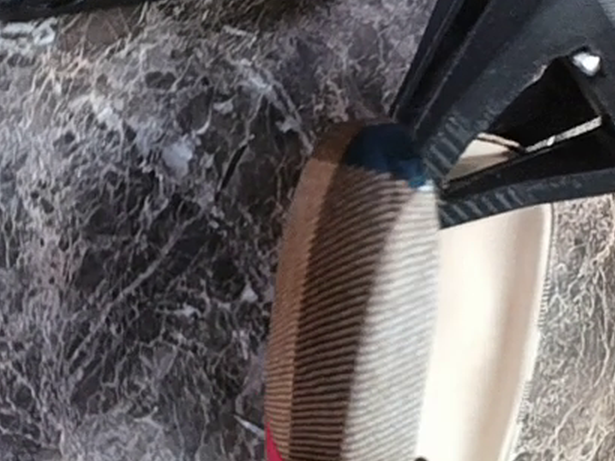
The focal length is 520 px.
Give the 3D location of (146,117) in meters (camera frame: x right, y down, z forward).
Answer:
(-0.055, -0.038, 0.167)

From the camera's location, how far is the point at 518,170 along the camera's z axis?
12.2 cm

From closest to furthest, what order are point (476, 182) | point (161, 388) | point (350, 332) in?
point (350, 332) < point (476, 182) < point (161, 388)

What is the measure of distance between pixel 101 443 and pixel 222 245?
7.8 cm

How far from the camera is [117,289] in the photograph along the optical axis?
15.7 cm

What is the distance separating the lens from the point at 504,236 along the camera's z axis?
14.9 centimetres

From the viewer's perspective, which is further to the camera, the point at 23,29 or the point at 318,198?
the point at 23,29

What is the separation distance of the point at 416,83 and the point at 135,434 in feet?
0.442

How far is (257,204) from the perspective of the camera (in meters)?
0.174

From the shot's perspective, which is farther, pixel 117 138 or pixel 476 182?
pixel 117 138

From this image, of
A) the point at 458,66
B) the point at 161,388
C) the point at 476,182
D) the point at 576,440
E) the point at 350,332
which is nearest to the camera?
the point at 350,332

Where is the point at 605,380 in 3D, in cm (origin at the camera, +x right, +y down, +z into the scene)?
(14.0, 7.3, 21.0)

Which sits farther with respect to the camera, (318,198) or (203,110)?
(203,110)

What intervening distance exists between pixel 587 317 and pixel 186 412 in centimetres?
17.6

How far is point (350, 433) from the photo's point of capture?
71 millimetres

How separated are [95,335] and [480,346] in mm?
121

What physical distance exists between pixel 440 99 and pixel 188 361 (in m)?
0.111

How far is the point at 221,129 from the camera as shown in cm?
17.4

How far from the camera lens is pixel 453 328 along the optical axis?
145 mm

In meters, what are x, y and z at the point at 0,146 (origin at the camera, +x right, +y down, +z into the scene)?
(-0.104, -0.027, 0.151)

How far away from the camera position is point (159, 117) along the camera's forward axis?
168 millimetres

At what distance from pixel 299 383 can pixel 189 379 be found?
94 millimetres

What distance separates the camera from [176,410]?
15.7cm
